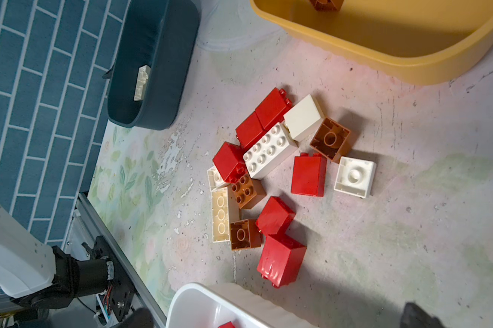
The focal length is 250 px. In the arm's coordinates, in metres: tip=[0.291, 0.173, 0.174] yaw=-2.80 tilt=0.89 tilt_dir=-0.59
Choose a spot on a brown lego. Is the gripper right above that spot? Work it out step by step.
Brown lego: pixel (329, 142)
Spot straight below the gripper: (380, 266)
Error right in the picture ≈ -0.035 m
Error up in the picture ≈ 0.110 m
Picture right, in the arm's axes = (cos(yaw), sin(yaw)) = (cos(-2.80), sin(-2.80)) = (-0.942, -0.335)
Picture up, in the arm's axes = (-sin(yaw), cos(yaw)) = (0.335, -0.942)
Move = error right × picture right + error up × picture up = -0.035 × (-0.942, -0.335) + 0.110 × (0.335, -0.942) = (0.070, -0.092) m
Goal = tip + move = (0.291, 0.173) + (0.070, -0.092) = (0.361, 0.081) m
Length of the move = √(0.070² + (-0.092)²) = 0.116 m
Lined up (within 0.02 m)? 0.116 ≥ 0.02, so no
